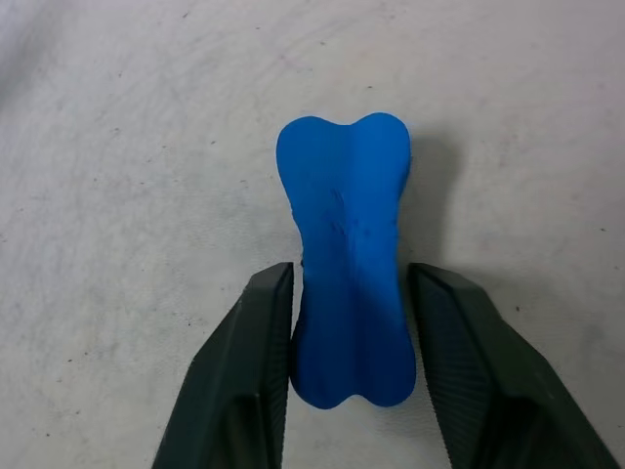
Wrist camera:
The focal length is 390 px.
The z-distance from the camera to the small bright blue bone-shaped eraser at (x=350, y=279) is 90 millimetres.
The z-distance from the camera to the surface at (x=390, y=152) is 98 millimetres.
The z-distance from the camera to the surface at (x=125, y=282) is 140 millimetres.
The z-distance from the camera to the surface at (x=230, y=100) is 145 millimetres.
The z-distance from the camera to the surface at (x=413, y=165) is 110 millimetres.
The z-distance from the camera to the surface at (x=458, y=151) is 106 millimetres.
